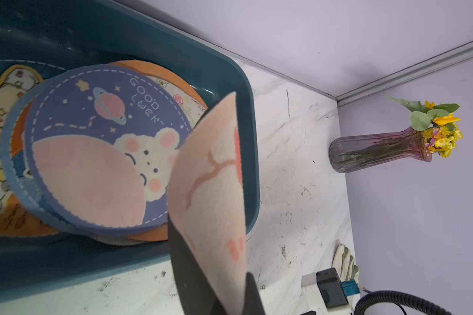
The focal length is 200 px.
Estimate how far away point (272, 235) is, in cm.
40.8
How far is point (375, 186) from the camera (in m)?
0.619
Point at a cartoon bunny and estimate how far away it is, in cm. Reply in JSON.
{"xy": [152, 152], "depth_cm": 23.9}
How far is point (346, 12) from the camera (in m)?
0.350
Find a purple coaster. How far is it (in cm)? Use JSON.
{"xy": [106, 126], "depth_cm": 21.3}
